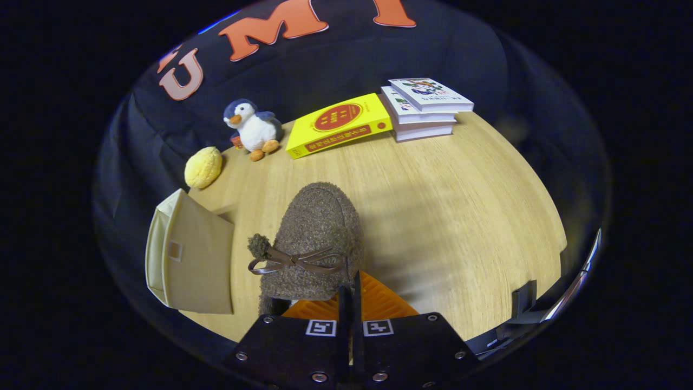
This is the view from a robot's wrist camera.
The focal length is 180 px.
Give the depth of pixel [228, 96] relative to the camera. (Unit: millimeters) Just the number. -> 475
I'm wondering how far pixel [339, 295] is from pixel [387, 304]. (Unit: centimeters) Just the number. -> 3.2
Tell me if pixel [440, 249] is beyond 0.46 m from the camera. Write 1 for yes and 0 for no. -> 0
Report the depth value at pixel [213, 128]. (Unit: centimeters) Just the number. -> 61.6
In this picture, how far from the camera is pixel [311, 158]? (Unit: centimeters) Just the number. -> 43.1
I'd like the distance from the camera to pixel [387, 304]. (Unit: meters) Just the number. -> 0.090
